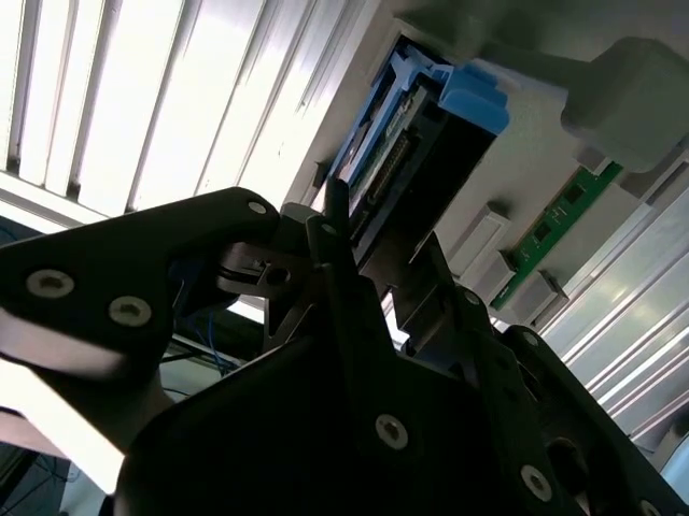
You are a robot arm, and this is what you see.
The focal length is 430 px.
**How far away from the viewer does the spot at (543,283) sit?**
Approximately 29.2 centimetres.

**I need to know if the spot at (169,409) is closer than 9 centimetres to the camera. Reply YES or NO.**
YES

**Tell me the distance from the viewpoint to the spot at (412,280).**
Maybe 13.6 centimetres.

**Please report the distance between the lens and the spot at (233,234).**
10.0 centimetres.

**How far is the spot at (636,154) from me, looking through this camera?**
Approximately 12.0 centimetres.

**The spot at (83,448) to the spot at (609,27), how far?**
Around 28.7 centimetres, point to point.

